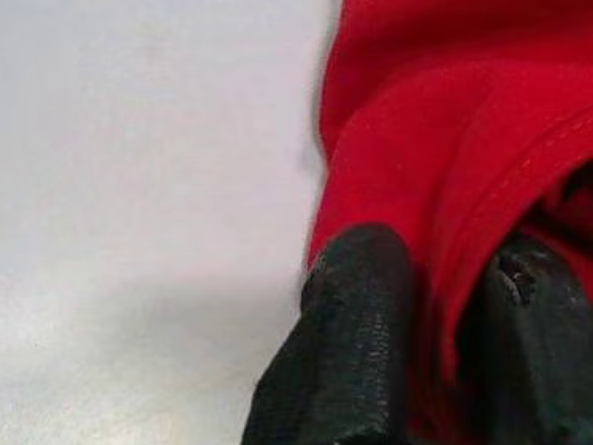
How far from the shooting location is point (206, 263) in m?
0.129

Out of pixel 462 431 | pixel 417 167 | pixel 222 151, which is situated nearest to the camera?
pixel 462 431

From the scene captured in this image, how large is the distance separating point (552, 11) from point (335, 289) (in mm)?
71

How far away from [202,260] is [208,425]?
0.032m

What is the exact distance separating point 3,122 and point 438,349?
0.131m

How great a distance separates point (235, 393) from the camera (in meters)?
0.113

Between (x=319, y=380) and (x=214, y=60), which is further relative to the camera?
(x=214, y=60)

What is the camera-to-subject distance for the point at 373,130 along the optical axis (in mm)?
120

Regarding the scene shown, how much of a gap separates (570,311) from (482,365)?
0.047 feet

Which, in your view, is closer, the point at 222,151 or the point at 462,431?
the point at 462,431

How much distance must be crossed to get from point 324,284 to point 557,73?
56mm

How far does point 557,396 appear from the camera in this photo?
2.36 inches

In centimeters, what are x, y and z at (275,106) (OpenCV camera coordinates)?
(-0.5, -2.6, 15.1)

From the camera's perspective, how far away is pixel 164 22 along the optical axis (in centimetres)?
18.1

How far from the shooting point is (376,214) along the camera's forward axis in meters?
0.107

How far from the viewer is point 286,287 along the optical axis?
123mm

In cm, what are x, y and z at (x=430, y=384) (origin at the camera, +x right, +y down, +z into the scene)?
(1.8, 2.2, 8.6)

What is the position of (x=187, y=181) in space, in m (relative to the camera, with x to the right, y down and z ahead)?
(-0.023, -0.009, 0.142)

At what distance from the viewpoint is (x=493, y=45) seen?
0.119 metres

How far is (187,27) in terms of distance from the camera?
0.580ft

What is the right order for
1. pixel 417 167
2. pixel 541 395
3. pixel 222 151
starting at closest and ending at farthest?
1. pixel 541 395
2. pixel 417 167
3. pixel 222 151

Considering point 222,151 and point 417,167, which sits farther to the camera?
point 222,151

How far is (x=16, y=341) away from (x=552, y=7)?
0.115 metres
